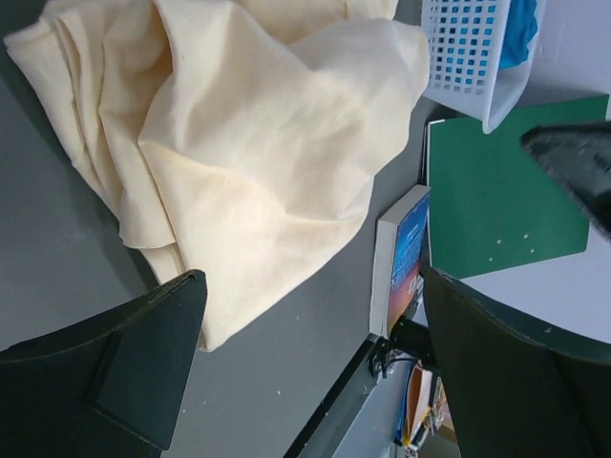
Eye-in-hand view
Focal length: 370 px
Operator: Suppose a robot must pull the cloth at (147, 105), not push it, so it ends up further off-centre in the image. Which side of the cloth at (147, 105) should the gripper hold, left or right?
Robot: left
Operator: If the image were flipped top to bottom before planning, on which side, left or right, would the cloth at (147, 105) appear?
Robot: left
